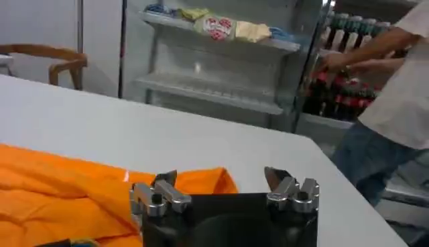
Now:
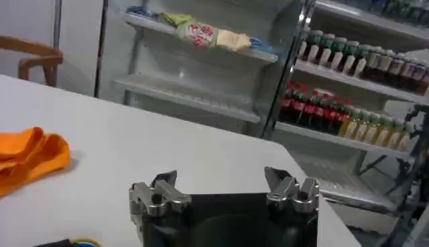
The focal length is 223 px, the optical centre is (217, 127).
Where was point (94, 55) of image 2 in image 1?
[116, 56]
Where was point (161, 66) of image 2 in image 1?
[180, 63]
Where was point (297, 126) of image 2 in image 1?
[323, 117]
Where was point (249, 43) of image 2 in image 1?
[269, 33]
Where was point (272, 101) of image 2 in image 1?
[295, 91]
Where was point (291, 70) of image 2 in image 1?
[315, 58]
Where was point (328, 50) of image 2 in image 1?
[355, 34]
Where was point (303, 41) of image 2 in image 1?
[328, 26]
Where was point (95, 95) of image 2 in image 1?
[119, 95]
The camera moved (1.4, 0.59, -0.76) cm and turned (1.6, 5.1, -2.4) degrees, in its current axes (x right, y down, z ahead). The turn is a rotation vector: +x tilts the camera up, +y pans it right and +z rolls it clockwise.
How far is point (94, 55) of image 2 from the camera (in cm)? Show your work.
Match in image 1: (116, 56)
Lens distortion: small
Without the rotation = (116, 56) rotated by (-1.6, -5.1, 2.4) degrees = (95, 55)
Parallax in x = 95 - 94 = 1 px, too small to triangulate
Depth: about 176.1 cm
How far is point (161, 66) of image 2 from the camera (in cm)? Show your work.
Match in image 1: (180, 63)
Lens distortion: small
Without the rotation = (180, 63) rotated by (-1.6, -5.1, 2.4) degrees = (162, 67)
Parallax in x = 162 - 161 = 1 px, too small to triangulate
Depth: about 160.4 cm
